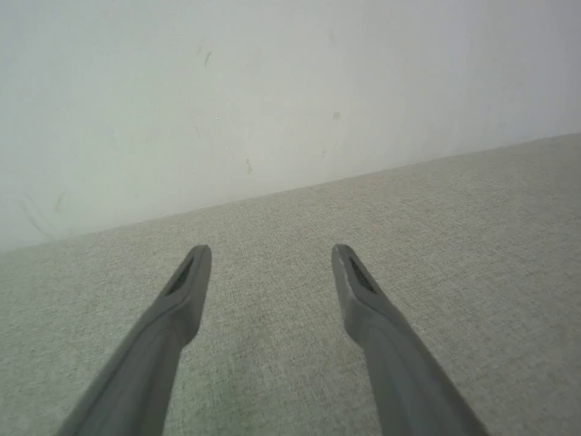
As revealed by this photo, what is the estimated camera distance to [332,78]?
369 mm

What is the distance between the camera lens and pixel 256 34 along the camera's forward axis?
315mm

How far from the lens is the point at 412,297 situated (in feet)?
0.513

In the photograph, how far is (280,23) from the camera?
1.039 feet

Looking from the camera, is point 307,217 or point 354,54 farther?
point 354,54

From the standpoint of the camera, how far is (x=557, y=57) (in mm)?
466

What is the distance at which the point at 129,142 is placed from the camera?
0.329 m

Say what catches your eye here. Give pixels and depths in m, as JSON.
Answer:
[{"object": "pale wall", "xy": [200, 90], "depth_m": 0.326}]

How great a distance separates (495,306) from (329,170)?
0.315 m

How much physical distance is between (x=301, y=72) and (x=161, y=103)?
0.168 metres

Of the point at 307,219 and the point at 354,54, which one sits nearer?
the point at 307,219

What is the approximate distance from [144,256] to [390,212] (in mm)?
204

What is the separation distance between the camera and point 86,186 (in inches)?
13.28

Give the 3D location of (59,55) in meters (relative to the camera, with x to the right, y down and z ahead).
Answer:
(-0.220, -0.155, 0.262)

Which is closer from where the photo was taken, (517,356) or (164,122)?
(517,356)

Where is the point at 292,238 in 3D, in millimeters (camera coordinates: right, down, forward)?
(1, 16, 226)

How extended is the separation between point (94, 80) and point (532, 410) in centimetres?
39.7

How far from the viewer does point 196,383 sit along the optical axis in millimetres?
131
